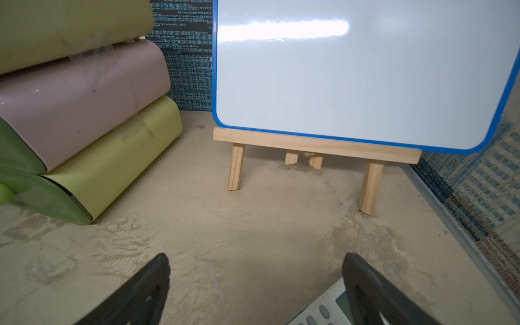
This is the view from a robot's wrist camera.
1. What's the distance from the claw tips to the calculator at column 324, row 309 in centimetres?
From the fingertips, the distance to the calculator at column 324, row 309 comes to 10.6 cm.
2. How big is the sideways gap from the hand to the wooden easel at column 351, row 149, and which way in centimetres?
Relative to the jaws, the side-to-side position of the wooden easel at column 351, row 149 is 10.3 cm to the right.
3. Tell me the up/down offset of the wooden easel at column 351, row 149 relative to the end effector's line of sight in the wrist image. I need it in centimetres.
Looking through the wrist camera, the vertical separation between the gripper's forward line and the wooden easel at column 351, row 149 is 0.8 cm up.
